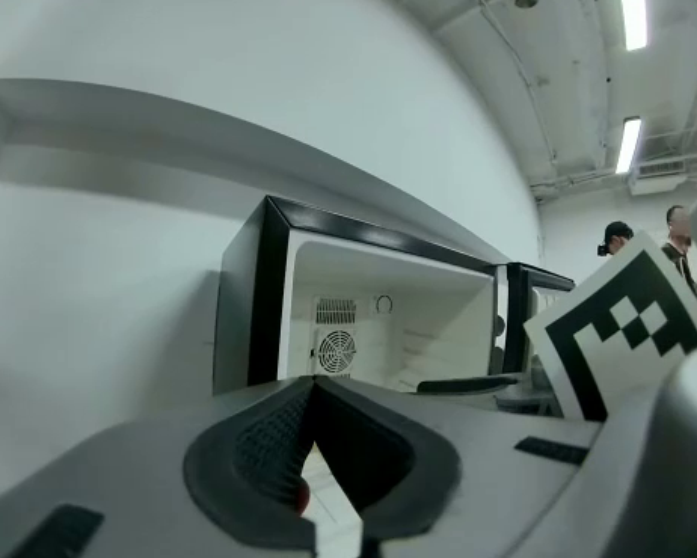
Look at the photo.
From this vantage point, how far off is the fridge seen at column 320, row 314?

400 mm

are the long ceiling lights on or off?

switched on

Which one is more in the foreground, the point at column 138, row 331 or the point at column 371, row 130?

the point at column 138, row 331

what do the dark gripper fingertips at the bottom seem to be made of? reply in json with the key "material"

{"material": "rubber"}

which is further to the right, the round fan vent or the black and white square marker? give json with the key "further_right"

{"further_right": "black and white square marker"}

